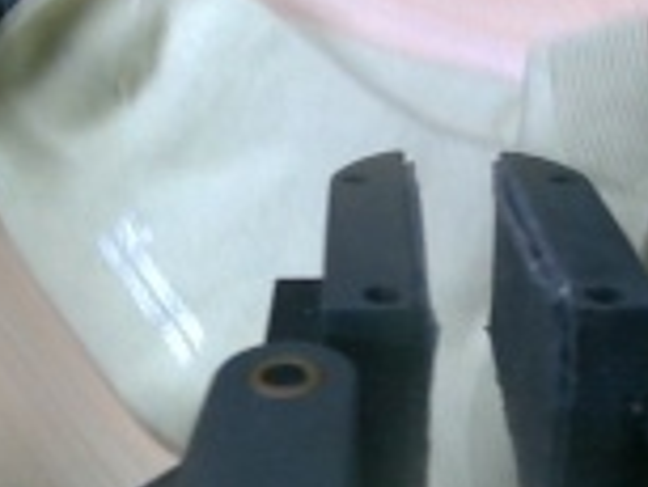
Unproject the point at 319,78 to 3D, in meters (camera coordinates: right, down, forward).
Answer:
(-0.001, -0.035, 0.194)

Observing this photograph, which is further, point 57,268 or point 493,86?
point 57,268

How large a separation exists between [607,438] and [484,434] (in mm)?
54

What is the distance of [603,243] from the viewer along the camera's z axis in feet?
0.27

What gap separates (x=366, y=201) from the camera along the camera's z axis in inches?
3.64

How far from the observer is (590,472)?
7.4 centimetres

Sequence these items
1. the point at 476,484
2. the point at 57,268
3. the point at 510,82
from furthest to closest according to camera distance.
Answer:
the point at 57,268, the point at 510,82, the point at 476,484

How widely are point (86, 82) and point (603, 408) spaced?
16.9 centimetres

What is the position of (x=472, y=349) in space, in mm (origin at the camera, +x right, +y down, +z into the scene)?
(23, 16, 141)

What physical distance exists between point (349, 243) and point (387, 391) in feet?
0.05

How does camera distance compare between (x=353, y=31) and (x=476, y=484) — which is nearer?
(x=476, y=484)

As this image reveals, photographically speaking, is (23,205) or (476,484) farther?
(23,205)

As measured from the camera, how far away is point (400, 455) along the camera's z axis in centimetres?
7.4

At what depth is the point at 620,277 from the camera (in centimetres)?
7.6

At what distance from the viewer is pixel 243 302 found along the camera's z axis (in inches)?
6.88

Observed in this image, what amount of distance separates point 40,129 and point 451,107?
0.320 ft

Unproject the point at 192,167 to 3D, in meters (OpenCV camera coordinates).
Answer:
(-0.028, -0.017, 0.198)

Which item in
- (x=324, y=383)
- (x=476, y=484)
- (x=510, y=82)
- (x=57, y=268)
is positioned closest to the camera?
(x=324, y=383)

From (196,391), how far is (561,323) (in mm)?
107

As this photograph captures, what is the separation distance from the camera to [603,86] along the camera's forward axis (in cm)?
15.5

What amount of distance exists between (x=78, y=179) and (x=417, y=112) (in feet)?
0.26

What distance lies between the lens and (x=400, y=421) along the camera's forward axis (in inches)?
2.94

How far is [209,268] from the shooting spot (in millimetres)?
184
